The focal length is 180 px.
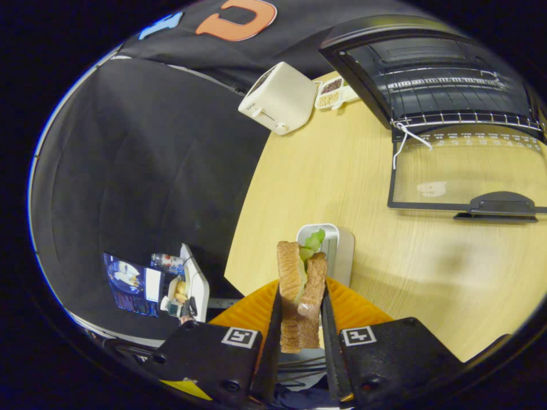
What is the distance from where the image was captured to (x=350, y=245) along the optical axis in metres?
0.212

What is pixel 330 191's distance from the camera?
11.57 inches

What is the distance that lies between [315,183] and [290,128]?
0.201 m

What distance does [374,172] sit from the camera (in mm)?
237

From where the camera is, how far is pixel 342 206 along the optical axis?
0.263 meters

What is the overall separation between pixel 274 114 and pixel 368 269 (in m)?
0.400

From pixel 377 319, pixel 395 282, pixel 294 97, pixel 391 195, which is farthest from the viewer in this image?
pixel 294 97

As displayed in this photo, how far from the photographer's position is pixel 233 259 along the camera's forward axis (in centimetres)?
44.3

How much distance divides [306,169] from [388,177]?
177 millimetres

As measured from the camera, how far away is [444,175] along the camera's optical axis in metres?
0.148

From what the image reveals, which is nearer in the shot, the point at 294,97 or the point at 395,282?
the point at 395,282

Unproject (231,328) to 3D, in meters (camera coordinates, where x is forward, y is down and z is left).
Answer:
(0.065, 0.065, 0.023)

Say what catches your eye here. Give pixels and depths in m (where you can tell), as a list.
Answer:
- orange ridged plate (358,307): 0.081 m
- black toaster oven (435,80)
- white rectangular tray (343,251): 0.199 m
- pale wooden desk (331,170): 0.309 m
- cream pop-up toaster (278,98): 0.332 m

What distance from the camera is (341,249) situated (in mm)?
195

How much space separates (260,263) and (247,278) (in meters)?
0.058

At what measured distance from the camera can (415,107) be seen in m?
0.170

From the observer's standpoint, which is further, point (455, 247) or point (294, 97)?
point (294, 97)

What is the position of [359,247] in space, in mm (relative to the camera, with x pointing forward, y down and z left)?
(215, 64, -111)
